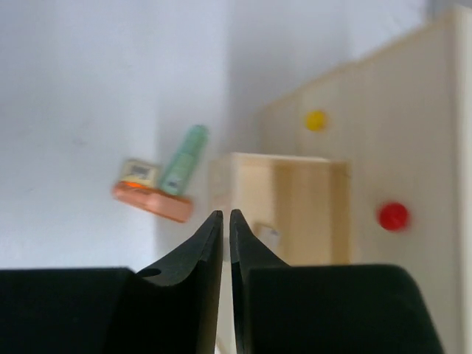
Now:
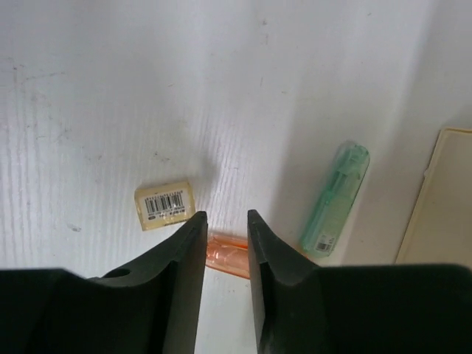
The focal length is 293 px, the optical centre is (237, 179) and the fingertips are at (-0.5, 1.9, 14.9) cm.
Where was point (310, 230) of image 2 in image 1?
[169, 173]
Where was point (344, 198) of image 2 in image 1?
[189, 154]
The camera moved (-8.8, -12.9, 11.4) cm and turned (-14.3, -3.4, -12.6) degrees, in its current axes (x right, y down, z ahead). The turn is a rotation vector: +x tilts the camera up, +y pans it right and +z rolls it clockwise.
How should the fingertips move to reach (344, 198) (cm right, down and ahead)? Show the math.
Same point in image 1: (189, 154)
Lens distortion: small
Without the rotation = (189, 154) rotated by (14.3, 3.4, 12.6) degrees = (220, 69)
Disparity in y = 69 - 198 = -129 px
Pixels from centre = 69 - 179 = -110 px
Depth = (focal length × move down - pixels from centre × move ahead) / disparity = (293 × (-12.9) - (-110) × 11.4) / (-129) = (-3779.7 - (-1254)) / (-129) = -2525.7 / (-129) = 19.6 cm
Right of the camera = (x - centre x) × depth / focal length = (344 - 237) × 19.6 / 293 = 7.2 cm
Down from the camera = (y - centre y) × depth / focal length = (198 - 179) × 19.6 / 293 = 1.3 cm
Offset = (right, down, depth) - fingertips = (7.2, 1.3, 19.6) - (-0.5, 1.9, 14.9) = (7.7, -0.6, 4.7) cm
Between the fingers? no
